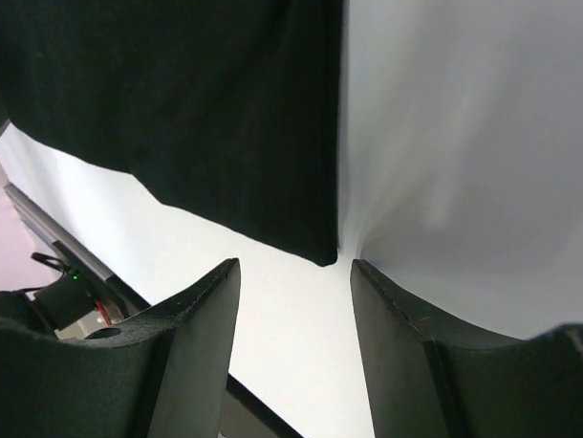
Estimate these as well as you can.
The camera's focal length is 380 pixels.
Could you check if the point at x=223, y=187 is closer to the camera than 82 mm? No.
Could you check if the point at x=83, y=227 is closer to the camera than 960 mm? Yes.
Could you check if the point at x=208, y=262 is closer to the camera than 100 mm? No.
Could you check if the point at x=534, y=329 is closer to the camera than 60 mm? No.
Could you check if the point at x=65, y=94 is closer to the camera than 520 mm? Yes.
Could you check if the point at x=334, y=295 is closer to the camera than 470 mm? Yes.
